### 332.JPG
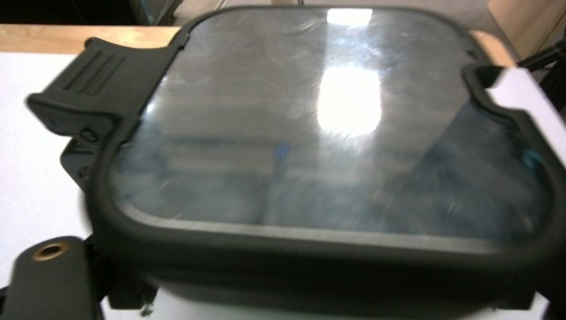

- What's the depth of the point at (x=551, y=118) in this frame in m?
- Maybe 0.183 m.
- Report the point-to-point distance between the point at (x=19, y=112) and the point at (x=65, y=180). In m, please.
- Just about 0.086 m.
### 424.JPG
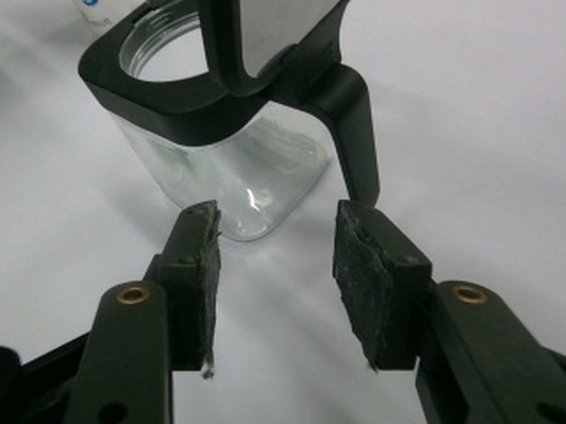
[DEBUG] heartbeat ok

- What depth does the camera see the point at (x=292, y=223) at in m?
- Estimated at 0.179 m.
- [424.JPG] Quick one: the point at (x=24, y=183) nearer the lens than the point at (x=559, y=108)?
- no
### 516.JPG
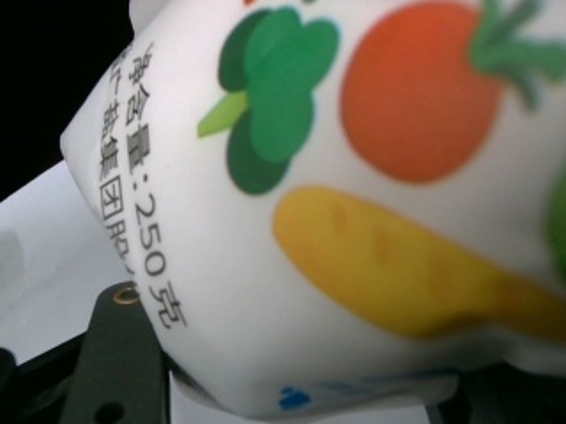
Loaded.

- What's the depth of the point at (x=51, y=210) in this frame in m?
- I'd estimate 0.287 m.
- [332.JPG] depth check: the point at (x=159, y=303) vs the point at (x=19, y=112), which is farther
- The point at (x=19, y=112), by depth.
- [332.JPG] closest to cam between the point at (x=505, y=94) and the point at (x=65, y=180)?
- The point at (x=65, y=180) sits closer.
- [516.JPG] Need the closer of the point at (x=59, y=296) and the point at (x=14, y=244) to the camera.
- the point at (x=59, y=296)
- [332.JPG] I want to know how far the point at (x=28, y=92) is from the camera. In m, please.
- 0.216 m, roughly.
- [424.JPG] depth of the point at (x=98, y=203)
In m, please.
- 0.205 m.
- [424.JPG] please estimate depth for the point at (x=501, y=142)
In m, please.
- About 0.186 m.
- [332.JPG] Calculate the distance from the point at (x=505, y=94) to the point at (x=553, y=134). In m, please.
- roughly 0.038 m
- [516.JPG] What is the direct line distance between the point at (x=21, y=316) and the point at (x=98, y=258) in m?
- approx 0.054 m
